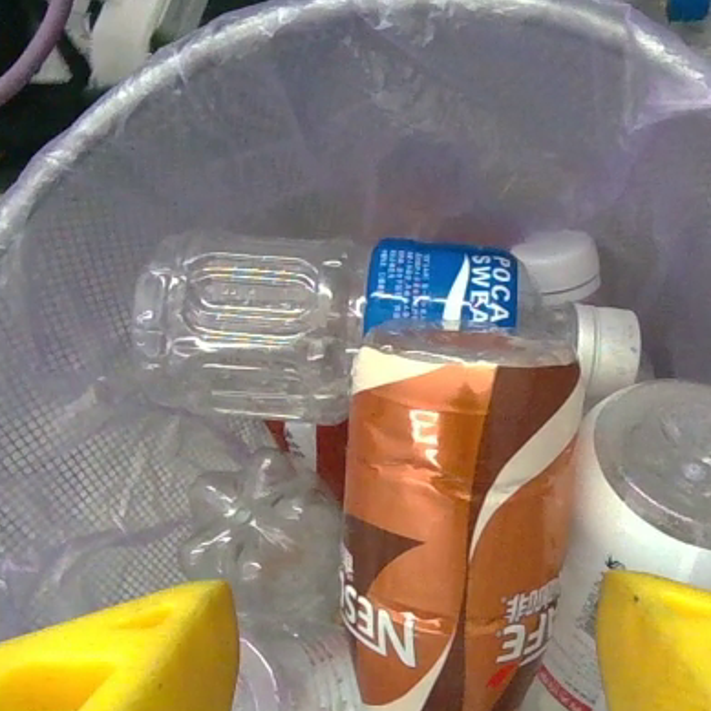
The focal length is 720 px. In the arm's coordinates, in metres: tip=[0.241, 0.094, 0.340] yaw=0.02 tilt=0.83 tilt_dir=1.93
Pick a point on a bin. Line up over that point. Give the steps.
Bin: at (426, 103)
Where the gripper would land: (541, 595)
Offset right in the image ≈ -0.019 m
Offset up in the image ≈ 0.131 m
Image right, in the arm's axes = (cos(yaw), sin(yaw)) = (cos(0.02), sin(0.02)) = (1.000, 0.020)
Image up, in the arm's axes = (-sin(yaw), cos(yaw)) = (-0.020, 1.000)
Move = offset right * image right + offset up * image up = -0.019 * (1.000, 0.020) + 0.131 * (-0.020, 1.000) = (-0.022, 0.131) m
New position = tip + move = (0.241, 0.094) + (-0.022, 0.131) = (0.219, 0.225) m
Length of the move = sqrt((-0.022)^2 + 0.131^2) = 0.133 m
Already lined up (within 0.02 m)? 0.133 >= 0.02, so no
